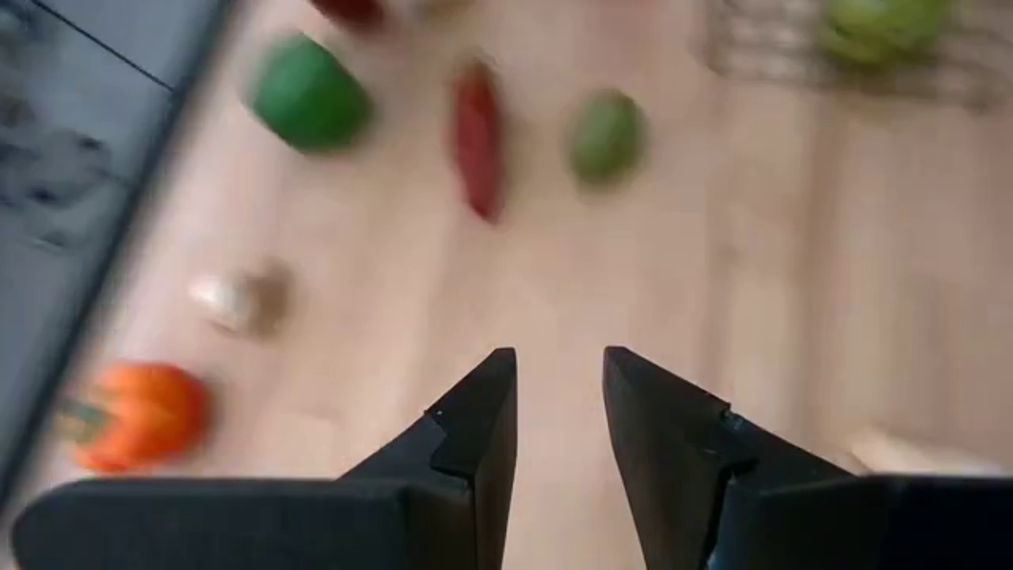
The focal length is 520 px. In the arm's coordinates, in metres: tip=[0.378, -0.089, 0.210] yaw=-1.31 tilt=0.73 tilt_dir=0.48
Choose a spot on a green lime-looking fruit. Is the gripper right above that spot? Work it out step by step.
Green lime-looking fruit: pixel (311, 103)
Going straight down, the gripper lands at: (598, 448)
Error right in the image ≈ -0.200 m
Error up in the image ≈ 0.253 m
Image right, in the arm's axes = (cos(yaw), sin(yaw)) = (cos(-1.31), sin(-1.31)) = (0.258, -0.966)
Image up, in the arm's axes = (-sin(yaw), cos(yaw)) = (0.966, 0.258)
Move = error right × image right + error up × image up = -0.200 × (0.258, -0.966) + 0.253 × (0.966, 0.258) = (0.193, 0.258) m
Target = tip + move = (0.378, -0.089) + (0.193, 0.258) = (0.571, 0.169) m
Length of the move = √(0.193² + 0.258²) = 0.322 m
Lined up (within 0.02 m)? 0.322 ≥ 0.02, so no
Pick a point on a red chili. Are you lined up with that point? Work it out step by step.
Red chili: pixel (477, 105)
Going straight down, the gripper lands at: (598, 448)
Error right in the image ≈ -0.071 m
Error up in the image ≈ 0.238 m
Image right, in the arm's axes = (cos(yaw), sin(yaw)) = (cos(-1.31), sin(-1.31)) = (0.258, -0.966)
Image up, in the arm's axes = (-sin(yaw), cos(yaw)) = (0.966, 0.258)
Move = error right × image right + error up × image up = -0.071 × (0.258, -0.966) + 0.238 × (0.966, 0.258) = (0.212, 0.130) m
Target = tip + move = (0.378, -0.089) + (0.212, 0.130) = (0.590, 0.041) m
Length of the move = √(0.212² + 0.130²) = 0.249 m
Lined up (within 0.02 m)? 0.249 ≥ 0.02, so no
